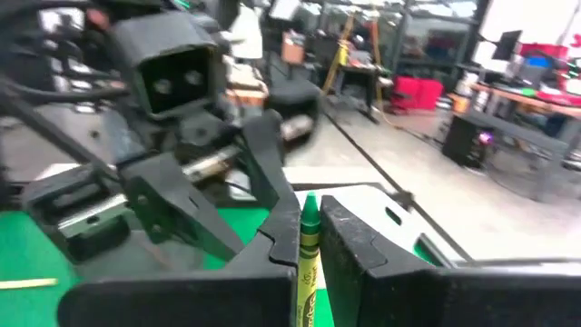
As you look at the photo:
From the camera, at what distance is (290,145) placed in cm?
23.5

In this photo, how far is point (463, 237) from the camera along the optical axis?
2000 millimetres

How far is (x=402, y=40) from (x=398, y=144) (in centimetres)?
209.6

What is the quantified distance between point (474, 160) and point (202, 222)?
11.859ft

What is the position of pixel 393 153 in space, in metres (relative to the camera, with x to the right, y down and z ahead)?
(1.184, -0.080, 3.336)

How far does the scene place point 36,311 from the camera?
345mm

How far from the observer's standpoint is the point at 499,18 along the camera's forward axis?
4317 mm

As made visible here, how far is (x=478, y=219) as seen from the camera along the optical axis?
7.329ft

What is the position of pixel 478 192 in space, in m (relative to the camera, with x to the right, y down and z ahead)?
(1.743, 0.285, 2.684)

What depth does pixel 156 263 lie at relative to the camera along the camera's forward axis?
1.302ft

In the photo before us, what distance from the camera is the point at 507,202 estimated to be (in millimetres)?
2557

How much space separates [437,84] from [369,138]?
7.045 feet

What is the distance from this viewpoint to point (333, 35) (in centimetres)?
377.6

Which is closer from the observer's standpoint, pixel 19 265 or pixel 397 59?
pixel 19 265

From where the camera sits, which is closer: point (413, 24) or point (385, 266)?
point (385, 266)

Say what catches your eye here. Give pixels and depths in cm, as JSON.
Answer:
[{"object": "yellow-green crayon", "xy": [309, 250], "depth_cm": 10.0}]

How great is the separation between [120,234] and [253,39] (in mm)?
1617

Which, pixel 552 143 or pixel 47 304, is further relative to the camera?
pixel 552 143
